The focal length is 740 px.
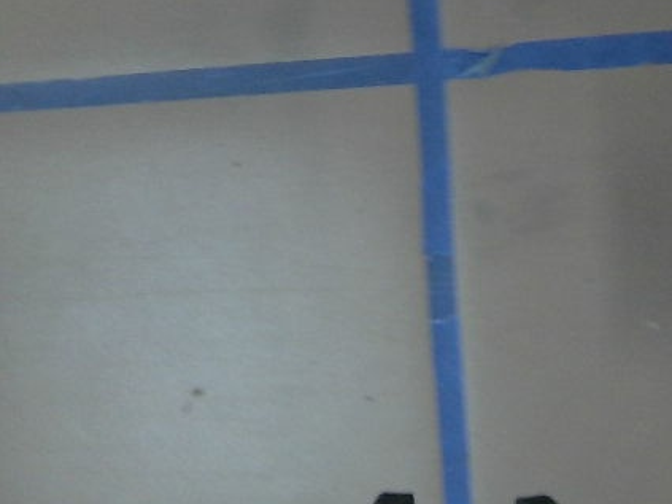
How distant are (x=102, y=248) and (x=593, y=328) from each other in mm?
178

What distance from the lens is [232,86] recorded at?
0.258m

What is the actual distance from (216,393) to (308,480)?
0.155 feet

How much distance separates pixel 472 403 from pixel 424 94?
0.352 ft

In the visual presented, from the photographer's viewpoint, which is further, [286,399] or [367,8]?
[286,399]

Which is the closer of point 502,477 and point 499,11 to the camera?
point 499,11

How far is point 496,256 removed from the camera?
24.5 centimetres

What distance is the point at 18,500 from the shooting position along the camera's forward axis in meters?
0.307

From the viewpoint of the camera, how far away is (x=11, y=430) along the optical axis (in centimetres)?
30.2

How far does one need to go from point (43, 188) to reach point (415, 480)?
0.172 m

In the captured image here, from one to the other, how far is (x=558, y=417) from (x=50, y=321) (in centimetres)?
19.1

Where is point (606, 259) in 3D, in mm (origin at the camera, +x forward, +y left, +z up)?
(237, -89, -3)

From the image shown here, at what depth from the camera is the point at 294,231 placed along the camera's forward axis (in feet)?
0.857

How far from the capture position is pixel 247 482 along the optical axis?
281mm

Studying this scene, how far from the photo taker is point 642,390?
24.0cm

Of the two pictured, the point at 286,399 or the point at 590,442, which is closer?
the point at 590,442

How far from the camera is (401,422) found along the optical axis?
26.3cm

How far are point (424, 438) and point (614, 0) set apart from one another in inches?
6.27

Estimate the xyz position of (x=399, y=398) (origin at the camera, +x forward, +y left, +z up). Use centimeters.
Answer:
(26.2, -2.3, -5.2)

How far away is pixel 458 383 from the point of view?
10.06 inches

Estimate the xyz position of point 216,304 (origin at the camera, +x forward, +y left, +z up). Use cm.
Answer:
(27.3, 4.3, -1.9)
